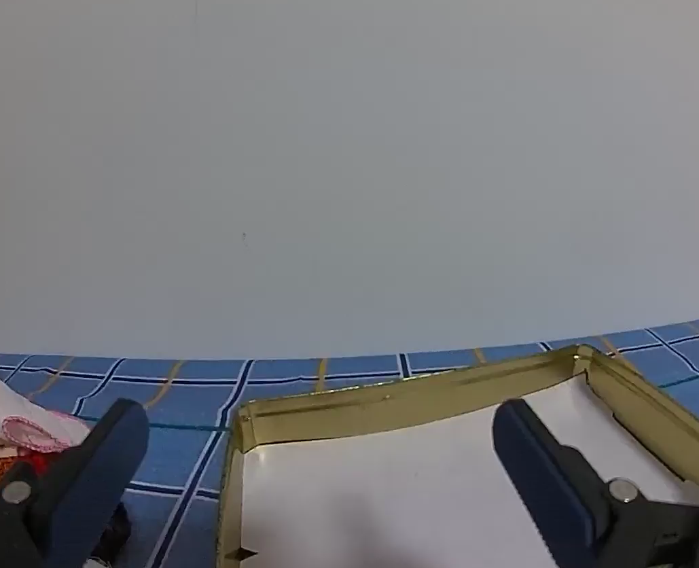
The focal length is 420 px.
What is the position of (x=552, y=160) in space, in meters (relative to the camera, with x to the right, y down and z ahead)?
(0.190, -0.114, 0.341)

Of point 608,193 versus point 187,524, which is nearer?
point 187,524

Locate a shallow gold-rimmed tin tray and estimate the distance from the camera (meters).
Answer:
(399, 403), 0.296 meters

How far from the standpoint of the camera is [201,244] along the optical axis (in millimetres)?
375

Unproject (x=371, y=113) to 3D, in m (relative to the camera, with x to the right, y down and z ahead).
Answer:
(0.021, -0.145, 0.335)

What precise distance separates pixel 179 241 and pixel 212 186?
6.4 centimetres

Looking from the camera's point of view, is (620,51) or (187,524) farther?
(620,51)

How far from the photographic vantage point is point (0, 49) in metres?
0.30

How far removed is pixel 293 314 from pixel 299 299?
0.053ft

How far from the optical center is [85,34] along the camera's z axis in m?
0.30

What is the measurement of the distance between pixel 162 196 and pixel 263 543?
31.1 cm

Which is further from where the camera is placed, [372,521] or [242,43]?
[242,43]

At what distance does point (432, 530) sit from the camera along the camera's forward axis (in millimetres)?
210

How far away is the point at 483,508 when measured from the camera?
0.22 metres

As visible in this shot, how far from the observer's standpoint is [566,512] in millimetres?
69

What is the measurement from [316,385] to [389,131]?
0.23 meters

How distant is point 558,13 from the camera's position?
0.30 metres

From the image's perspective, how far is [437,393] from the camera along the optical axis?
30.0 cm
